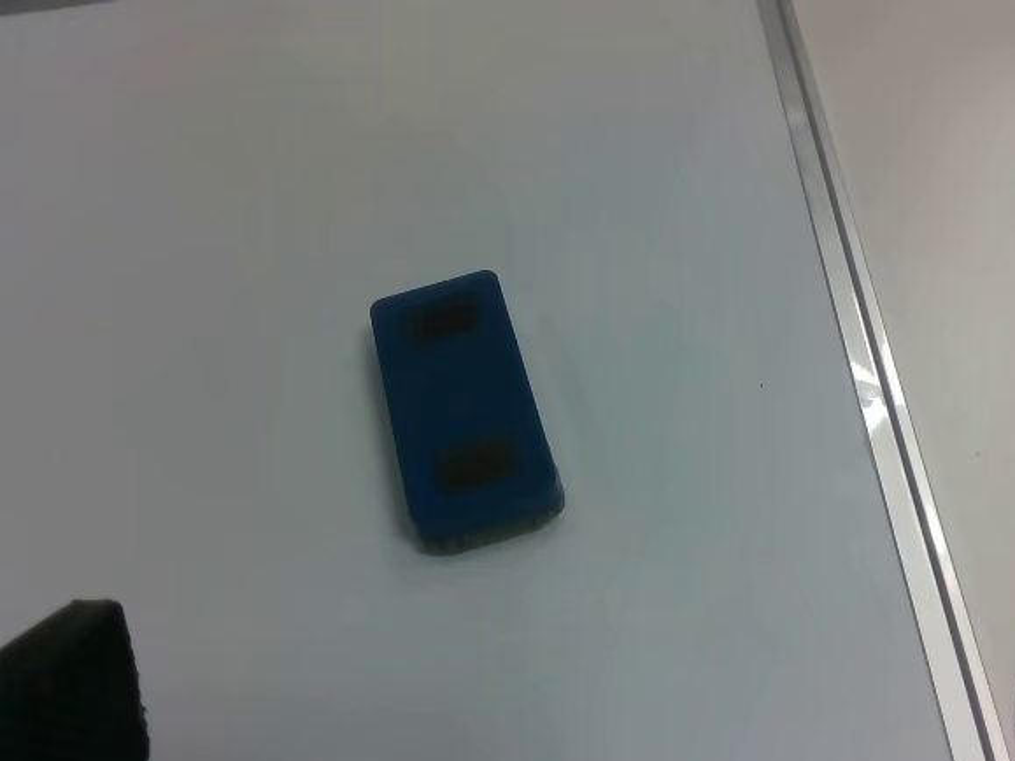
Input: I'm curious how wide the board eraser is.
Output: Roughly 5.5 centimeters
Input: Kindly provide the distance between the pale worktop at column 1000, row 265 and the board eraser at column 465, row 409.
Output: Roughly 23.1 centimeters
